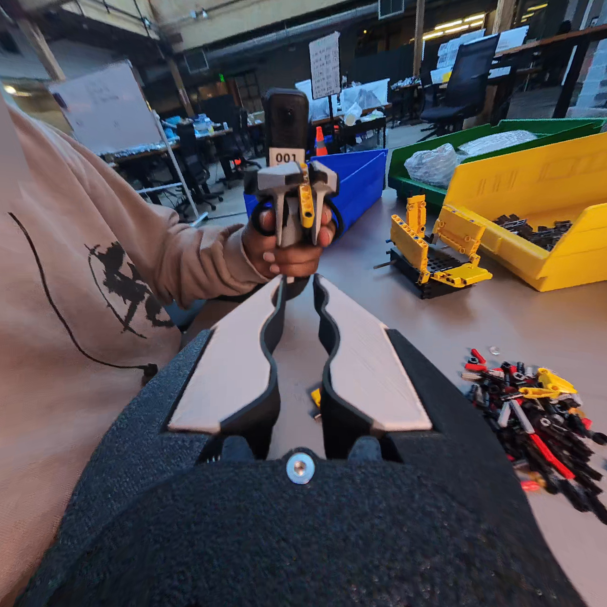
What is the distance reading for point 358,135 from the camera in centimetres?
274.4

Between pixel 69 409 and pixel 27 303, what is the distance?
3.22 inches

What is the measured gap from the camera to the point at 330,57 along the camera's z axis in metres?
1.78

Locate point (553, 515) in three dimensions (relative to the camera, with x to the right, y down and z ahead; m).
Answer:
(0.147, 0.125, 0.150)

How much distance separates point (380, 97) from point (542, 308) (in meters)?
2.82

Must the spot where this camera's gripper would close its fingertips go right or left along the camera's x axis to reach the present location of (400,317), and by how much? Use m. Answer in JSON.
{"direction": "right", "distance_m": 0.114}

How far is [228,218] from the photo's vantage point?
3108 millimetres

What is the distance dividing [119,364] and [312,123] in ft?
9.28

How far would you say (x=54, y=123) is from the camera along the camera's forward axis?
416.8 centimetres

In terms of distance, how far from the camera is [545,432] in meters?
0.18

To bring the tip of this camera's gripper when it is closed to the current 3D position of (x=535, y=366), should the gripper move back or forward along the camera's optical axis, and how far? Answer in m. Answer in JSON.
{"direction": "forward", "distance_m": 0.070}

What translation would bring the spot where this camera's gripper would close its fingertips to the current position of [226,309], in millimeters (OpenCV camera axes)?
(-116, 23, 231)

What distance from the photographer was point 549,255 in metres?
0.25

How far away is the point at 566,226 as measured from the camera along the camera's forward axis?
356mm

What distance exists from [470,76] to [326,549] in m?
4.18

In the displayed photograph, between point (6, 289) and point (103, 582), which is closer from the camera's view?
point (103, 582)

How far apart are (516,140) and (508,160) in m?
0.18

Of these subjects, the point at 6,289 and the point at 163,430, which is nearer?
the point at 163,430

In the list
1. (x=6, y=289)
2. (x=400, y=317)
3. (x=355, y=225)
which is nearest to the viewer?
(x=6, y=289)

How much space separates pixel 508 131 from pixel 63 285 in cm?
85.0

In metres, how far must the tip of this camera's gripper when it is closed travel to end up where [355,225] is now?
0.43

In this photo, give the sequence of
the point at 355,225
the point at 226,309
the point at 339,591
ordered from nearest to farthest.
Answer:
the point at 339,591 → the point at 226,309 → the point at 355,225

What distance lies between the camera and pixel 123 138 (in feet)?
8.50

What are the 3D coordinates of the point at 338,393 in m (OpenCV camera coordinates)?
(0.010, 0.025, 0.072)

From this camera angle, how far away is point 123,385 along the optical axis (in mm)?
228

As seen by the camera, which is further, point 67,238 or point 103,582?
point 67,238

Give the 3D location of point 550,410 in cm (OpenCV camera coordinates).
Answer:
(18.2, 7.9, 18.8)
